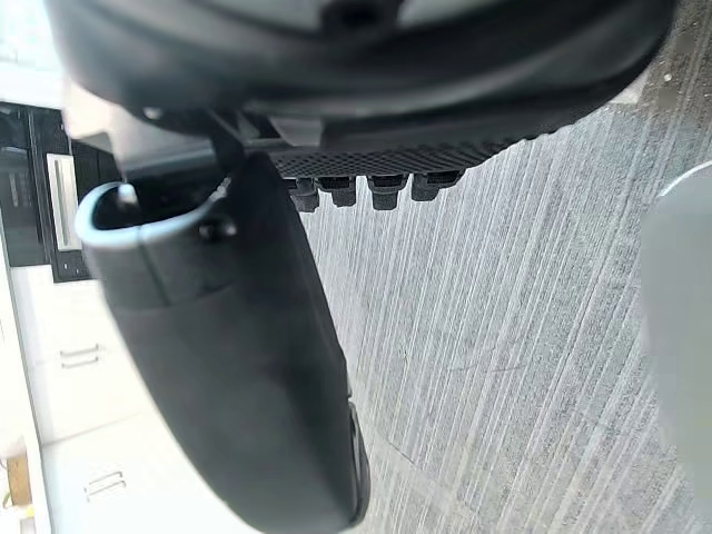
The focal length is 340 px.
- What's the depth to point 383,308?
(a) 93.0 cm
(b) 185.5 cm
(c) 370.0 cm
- (a)
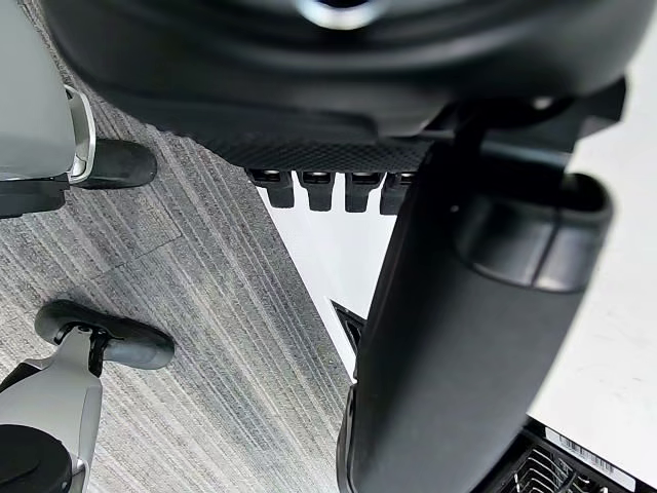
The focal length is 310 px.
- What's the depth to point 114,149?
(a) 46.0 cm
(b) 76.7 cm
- (a)
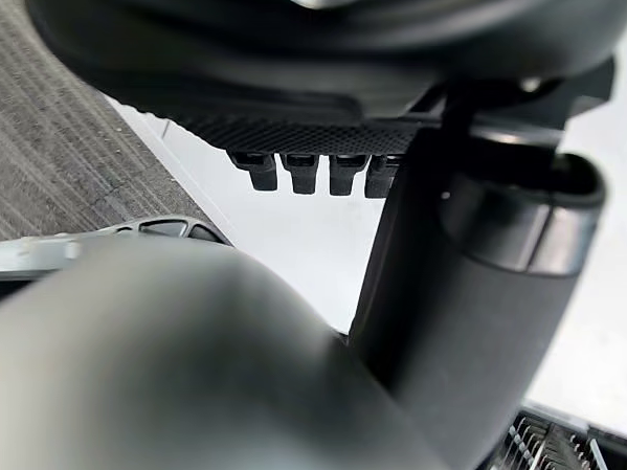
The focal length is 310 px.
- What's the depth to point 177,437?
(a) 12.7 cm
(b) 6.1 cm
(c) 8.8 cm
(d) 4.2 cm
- (b)
